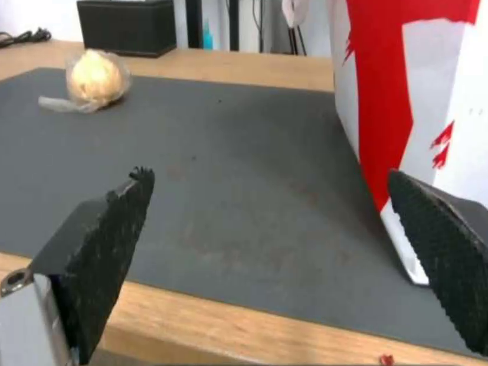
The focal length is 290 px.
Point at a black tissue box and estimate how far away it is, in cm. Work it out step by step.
Location: (123, 27)
Edges: (81, 25), (174, 28)
Size in pixels = sqrt((174 - 81)^2 + (28 - 25)^2) = 93 px
Physical size ≈ 22.8 cm
Distance from the camera = focal length * physical size / size in pixels = 290 * 22.8 / 93 = 71.1 cm
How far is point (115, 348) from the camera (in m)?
0.196
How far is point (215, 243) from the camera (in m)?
0.248
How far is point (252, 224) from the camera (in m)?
0.268
